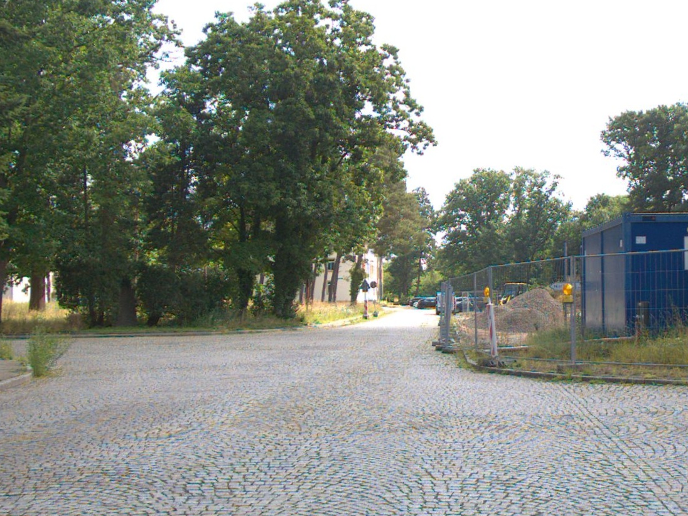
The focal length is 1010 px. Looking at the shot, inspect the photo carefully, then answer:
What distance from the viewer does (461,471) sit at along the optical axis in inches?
345

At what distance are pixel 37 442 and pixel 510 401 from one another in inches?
250

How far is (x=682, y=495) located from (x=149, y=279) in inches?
1817

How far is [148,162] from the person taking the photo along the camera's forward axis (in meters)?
45.6

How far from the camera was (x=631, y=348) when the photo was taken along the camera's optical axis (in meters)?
19.0

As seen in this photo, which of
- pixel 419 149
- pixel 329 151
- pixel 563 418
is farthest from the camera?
pixel 419 149

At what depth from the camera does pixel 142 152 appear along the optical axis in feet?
150

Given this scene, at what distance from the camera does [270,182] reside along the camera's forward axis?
53.9 meters

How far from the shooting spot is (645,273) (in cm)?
2154

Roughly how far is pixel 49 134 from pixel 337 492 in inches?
1553

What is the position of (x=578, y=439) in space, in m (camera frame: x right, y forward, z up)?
(2.45, 10.40, -1.82)

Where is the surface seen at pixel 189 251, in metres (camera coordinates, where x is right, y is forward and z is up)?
(-7.86, 53.14, 0.32)

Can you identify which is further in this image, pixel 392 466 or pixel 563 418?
pixel 563 418

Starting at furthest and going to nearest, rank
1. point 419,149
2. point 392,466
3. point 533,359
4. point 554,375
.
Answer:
1. point 419,149
2. point 533,359
3. point 554,375
4. point 392,466

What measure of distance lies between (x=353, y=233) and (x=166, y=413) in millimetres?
46931

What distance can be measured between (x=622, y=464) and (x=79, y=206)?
44268 mm

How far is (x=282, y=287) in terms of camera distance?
5748cm

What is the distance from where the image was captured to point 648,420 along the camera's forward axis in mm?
11814

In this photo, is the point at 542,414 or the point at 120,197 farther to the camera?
the point at 120,197

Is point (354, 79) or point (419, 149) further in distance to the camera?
point (419, 149)

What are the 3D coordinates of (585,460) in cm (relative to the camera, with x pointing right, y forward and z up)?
(222, 911, -177)

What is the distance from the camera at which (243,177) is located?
50.9 meters

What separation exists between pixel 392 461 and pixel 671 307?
13.8m
